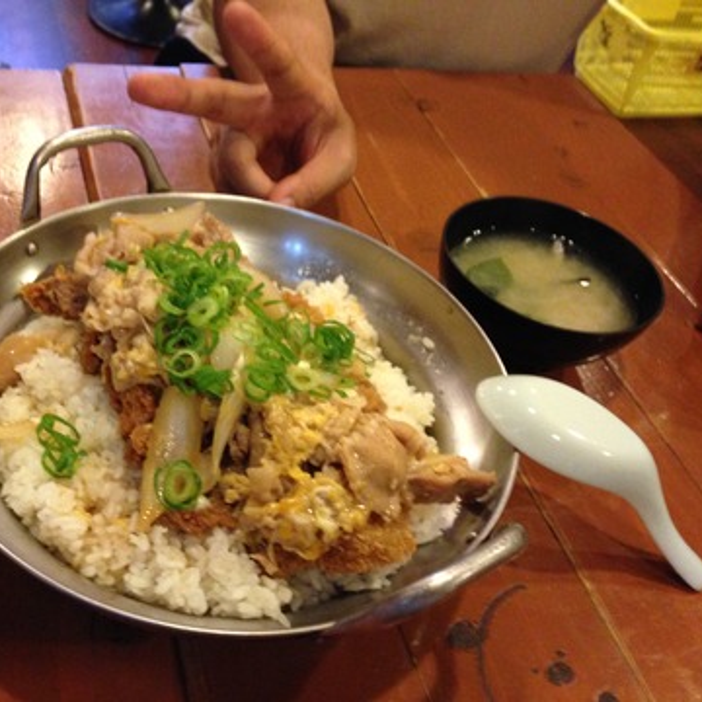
Input: distance from camera to the white ceramic spoon? Round it.
Output: 57 centimeters
Input: Figure out whether the sliced onion at <170, 445> or the pan handle at <439, 582> is nearer the camera.
Output: the pan handle
Input: Which is further off, the rice or the point at <47, 328>?
Output: the point at <47, 328>
Input: What's the additional depth of the point at <626, 305> compared with the point at <591, 461>? Round it.
Output: 12 centimeters
